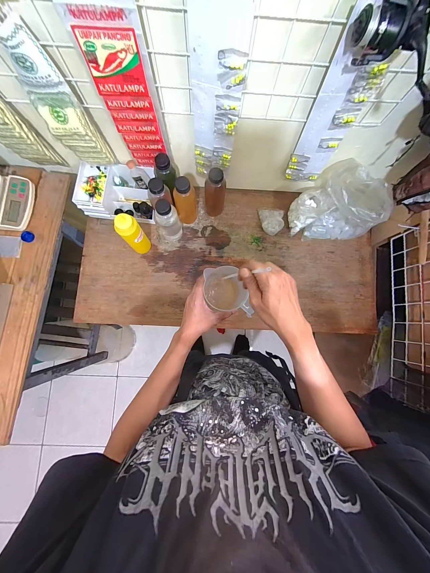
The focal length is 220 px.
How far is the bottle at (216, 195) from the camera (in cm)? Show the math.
Endpoints: (215, 167), (215, 216)
True size: about 15.5 cm
Size in pixels = 216 - 167 = 49 px
Depth = focal length * true size / size in pixels = 220 * 15.5 / 49 = 69.6 cm
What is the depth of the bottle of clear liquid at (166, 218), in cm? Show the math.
Endpoints: (159, 199), (175, 241)
True size: about 13.7 cm
Size in pixels = sqrt((175 - 159)^2 + (241 - 199)^2) = 45 px
Depth = focal length * true size / size in pixels = 220 * 13.7 / 45 = 67.0 cm
